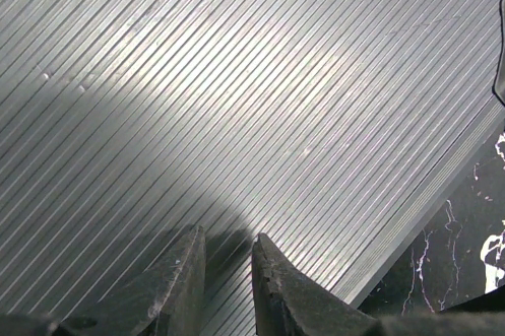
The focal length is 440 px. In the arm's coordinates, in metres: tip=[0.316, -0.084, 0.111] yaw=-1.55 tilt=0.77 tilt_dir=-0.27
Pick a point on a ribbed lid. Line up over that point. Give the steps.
Ribbed lid: at (114, 91)
Spot straight below the gripper: (223, 237)
Offset right in the image: about -0.034 m
Offset up in the image: about 0.049 m
Image right, in the arm's axes = (cos(yaw), sin(yaw)) = (cos(-1.55), sin(-1.55)) = (0.021, -1.000)
Image up, in the arm's axes = (-sin(yaw), cos(yaw)) = (1.000, 0.021)
Move = offset right * image right + offset up * image up = -0.034 * (0.021, -1.000) + 0.049 * (1.000, 0.021) = (0.048, 0.035) m
Target = tip + move = (0.316, -0.084) + (0.048, 0.035) = (0.364, -0.049) m
Distance to move = sqrt(0.048^2 + 0.035^2) = 0.059 m
Lined up to begin with (within 0.02 m)? 0.059 >= 0.02, so no
